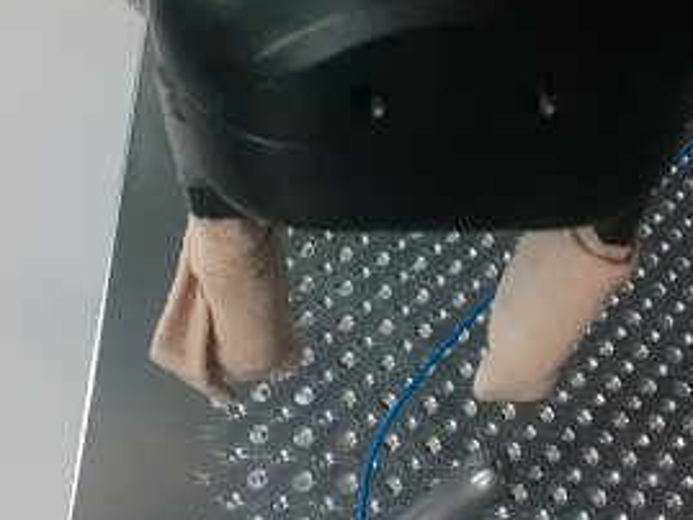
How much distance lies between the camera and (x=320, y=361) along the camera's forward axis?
0.369 meters

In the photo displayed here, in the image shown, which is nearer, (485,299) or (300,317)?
(300,317)

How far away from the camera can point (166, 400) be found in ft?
1.123

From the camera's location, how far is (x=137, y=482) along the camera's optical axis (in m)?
0.320

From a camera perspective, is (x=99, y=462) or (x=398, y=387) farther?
(x=398, y=387)

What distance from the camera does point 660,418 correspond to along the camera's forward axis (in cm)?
39.6

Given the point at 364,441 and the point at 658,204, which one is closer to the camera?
the point at 364,441

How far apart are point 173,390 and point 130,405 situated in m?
0.020

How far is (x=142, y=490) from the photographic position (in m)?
0.319

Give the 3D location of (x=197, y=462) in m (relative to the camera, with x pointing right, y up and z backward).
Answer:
(-0.064, -0.086, -0.331)

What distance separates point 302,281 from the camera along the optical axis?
15.44 inches

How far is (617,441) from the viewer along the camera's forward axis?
0.382 metres

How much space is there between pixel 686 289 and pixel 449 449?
0.605ft

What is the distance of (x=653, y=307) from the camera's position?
433 millimetres

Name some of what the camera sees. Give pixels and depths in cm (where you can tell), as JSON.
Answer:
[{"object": "metal post", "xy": [426, 516], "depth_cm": 21.8}, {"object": "thin blue cable", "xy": [372, 459]}]

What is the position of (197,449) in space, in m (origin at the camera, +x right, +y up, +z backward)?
(-0.064, -0.082, -0.334)

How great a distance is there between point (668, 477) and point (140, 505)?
249 millimetres

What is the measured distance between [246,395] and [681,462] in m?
0.218
